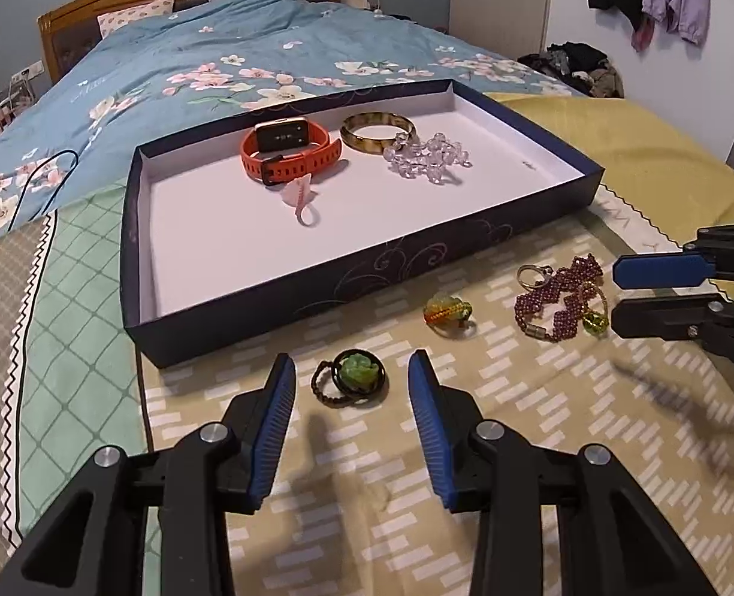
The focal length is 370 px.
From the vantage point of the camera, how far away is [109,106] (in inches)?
22.14

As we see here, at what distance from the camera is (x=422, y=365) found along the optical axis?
113 millimetres

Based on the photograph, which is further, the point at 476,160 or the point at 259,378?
the point at 476,160

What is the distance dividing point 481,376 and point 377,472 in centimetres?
6.0

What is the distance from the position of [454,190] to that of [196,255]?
16.9 cm

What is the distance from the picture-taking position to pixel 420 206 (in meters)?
0.22

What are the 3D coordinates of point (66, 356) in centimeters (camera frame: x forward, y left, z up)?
(14.5, 15.7, -3.5)

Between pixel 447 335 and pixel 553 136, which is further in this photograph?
pixel 553 136

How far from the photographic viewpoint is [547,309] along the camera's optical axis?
0.17 metres

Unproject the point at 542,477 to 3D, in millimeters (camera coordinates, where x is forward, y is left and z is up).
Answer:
(68, -39, -40)

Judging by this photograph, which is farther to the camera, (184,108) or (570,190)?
(184,108)

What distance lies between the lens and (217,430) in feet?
0.25

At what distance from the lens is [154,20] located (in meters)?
1.20

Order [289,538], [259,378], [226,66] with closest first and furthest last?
1. [289,538]
2. [259,378]
3. [226,66]

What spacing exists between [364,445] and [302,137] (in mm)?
227

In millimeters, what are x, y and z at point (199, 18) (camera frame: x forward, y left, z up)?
(1238, 788, 1307)

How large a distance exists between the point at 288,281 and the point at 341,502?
0.09m

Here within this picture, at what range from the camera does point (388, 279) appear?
17.6 centimetres

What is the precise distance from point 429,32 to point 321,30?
14.76 inches

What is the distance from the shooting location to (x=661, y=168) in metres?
0.28

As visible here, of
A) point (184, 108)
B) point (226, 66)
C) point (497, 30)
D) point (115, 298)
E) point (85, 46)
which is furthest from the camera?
point (497, 30)

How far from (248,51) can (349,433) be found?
102.5 centimetres

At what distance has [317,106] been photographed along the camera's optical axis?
27.7 cm
